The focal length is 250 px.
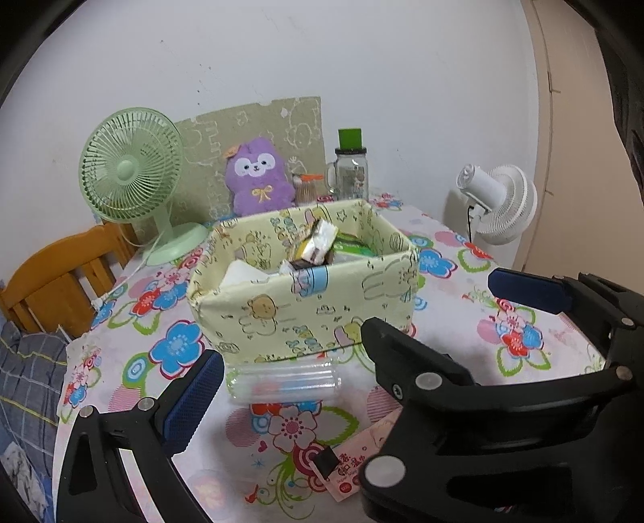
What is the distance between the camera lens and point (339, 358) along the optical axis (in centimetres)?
23.2

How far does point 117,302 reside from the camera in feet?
1.09

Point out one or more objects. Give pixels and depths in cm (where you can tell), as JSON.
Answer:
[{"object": "green desk fan", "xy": [129, 169], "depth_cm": 27.8}, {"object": "wooden chair", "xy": [56, 274]}, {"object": "pale yellow cartoon-print fabric box", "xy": [306, 318], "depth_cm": 20.0}, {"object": "small pink packet", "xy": [350, 463], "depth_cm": 14.1}, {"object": "cotton swab pot", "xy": [308, 187], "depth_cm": 54.9}, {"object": "white fan", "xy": [499, 201], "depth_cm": 59.6}]

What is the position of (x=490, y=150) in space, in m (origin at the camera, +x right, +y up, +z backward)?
(0.644, 0.510, -0.707)

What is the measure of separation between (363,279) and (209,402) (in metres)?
0.14

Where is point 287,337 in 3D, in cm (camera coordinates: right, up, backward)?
(-3.2, -4.9, -20.9)

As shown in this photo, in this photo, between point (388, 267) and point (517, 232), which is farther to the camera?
point (517, 232)

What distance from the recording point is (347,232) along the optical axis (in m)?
0.32

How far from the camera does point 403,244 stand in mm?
211

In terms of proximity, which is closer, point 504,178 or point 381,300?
point 381,300

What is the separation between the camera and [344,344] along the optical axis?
0.23 m

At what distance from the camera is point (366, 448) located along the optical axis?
0.487ft

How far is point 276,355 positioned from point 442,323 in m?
0.18

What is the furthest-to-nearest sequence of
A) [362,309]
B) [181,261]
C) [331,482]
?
[181,261] > [362,309] > [331,482]

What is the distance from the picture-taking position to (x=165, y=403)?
6.7 cm

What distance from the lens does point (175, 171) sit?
0.35 m

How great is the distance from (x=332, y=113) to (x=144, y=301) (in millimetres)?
598

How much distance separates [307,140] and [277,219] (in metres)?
0.39
